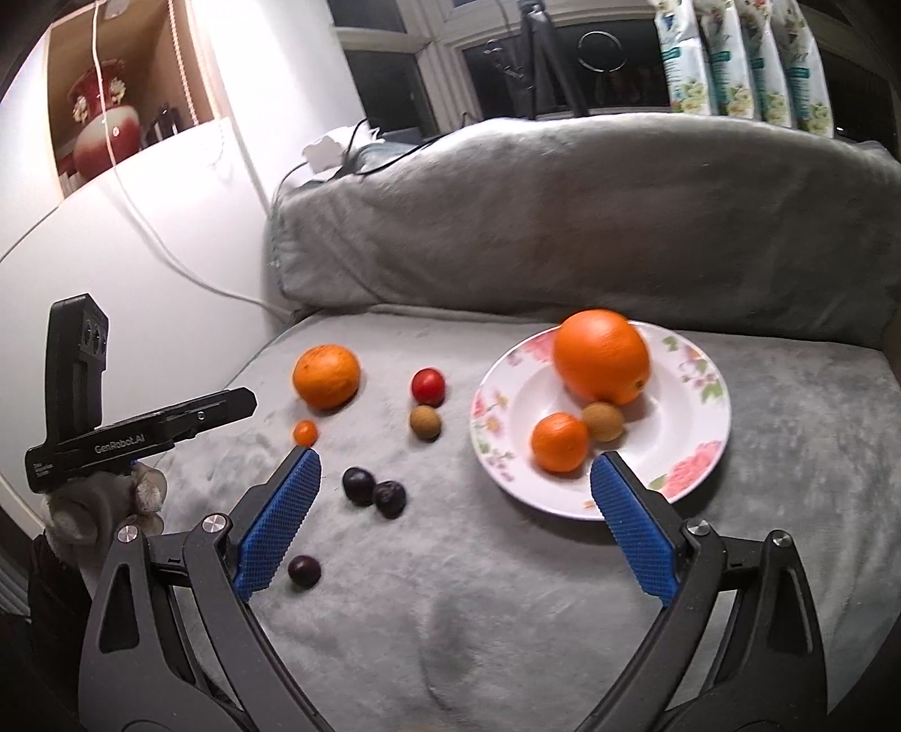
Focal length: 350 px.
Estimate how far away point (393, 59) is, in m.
0.735
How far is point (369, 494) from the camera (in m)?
0.229
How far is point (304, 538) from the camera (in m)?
0.215
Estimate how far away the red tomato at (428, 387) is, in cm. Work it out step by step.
Real size ≈ 3.0 cm
Edge pixels: (411, 387), (445, 387)
Apparent size = 445 − 411 = 34 px
Depth = focal length × real size / apparent size = 350 × 3.0 / 34 = 30.9 cm
